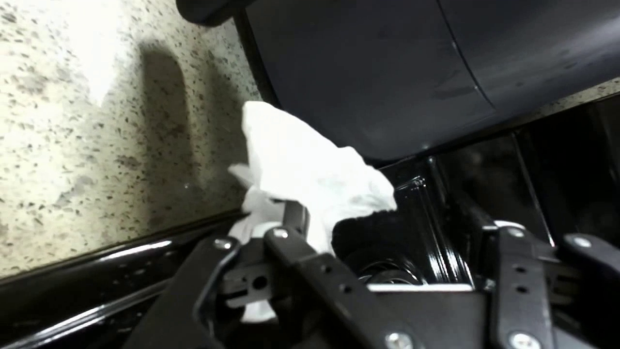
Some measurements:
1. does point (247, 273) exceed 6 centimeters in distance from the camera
yes
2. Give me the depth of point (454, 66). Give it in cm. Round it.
21
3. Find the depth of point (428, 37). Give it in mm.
211
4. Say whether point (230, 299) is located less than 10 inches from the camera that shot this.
yes
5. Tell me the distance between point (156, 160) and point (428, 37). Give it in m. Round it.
0.18
